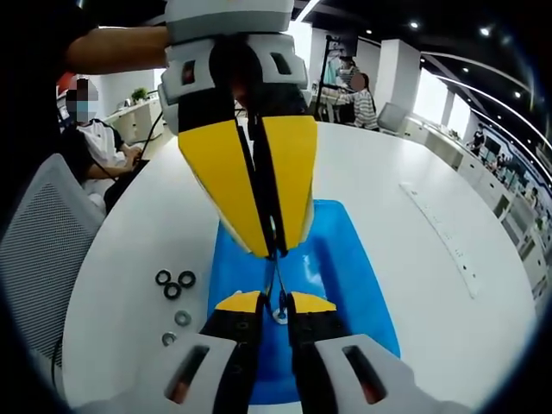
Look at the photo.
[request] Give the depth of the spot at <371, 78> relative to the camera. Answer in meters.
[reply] 2.88 m.
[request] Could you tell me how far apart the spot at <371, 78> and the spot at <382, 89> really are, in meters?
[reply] 0.41 m.
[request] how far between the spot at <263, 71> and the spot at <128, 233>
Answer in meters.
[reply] 0.25 m.
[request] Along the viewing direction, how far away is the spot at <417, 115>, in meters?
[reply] 2.96 m.
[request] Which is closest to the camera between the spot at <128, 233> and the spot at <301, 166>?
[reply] The spot at <301, 166>.
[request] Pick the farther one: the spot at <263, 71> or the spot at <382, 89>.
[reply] The spot at <382, 89>.
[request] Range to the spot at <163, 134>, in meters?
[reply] 2.69 m.
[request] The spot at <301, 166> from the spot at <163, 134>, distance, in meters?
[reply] 3.66 m.
